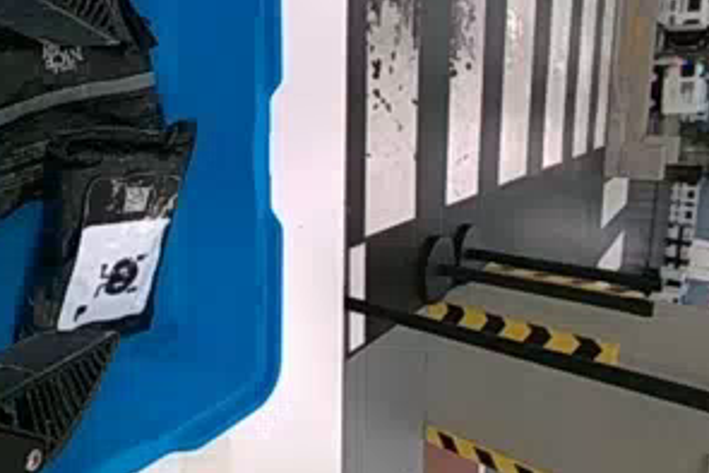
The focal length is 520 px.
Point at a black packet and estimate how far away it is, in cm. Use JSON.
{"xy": [114, 166], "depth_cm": 25.2}
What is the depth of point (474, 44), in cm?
261.9
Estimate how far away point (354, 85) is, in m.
1.840
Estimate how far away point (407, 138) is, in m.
2.175
